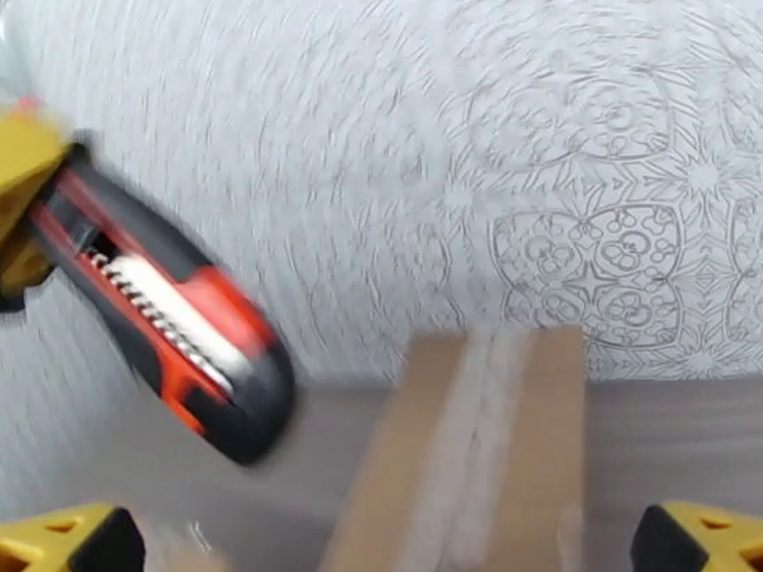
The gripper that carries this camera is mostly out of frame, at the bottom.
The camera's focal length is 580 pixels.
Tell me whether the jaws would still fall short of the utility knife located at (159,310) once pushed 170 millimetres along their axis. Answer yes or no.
no
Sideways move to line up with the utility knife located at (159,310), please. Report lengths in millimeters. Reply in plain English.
67 millimetres to the left to line up with the utility knife located at (159,310).
